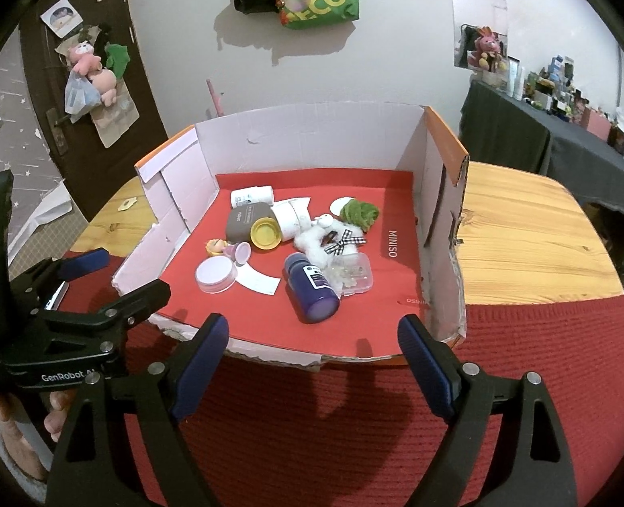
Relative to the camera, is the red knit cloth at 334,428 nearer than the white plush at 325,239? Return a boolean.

True

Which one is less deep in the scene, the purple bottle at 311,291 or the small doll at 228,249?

The purple bottle

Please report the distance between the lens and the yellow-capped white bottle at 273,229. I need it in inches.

9.3 inches

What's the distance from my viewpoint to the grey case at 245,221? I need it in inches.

9.8 inches

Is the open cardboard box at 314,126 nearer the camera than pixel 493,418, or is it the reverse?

Pixel 493,418

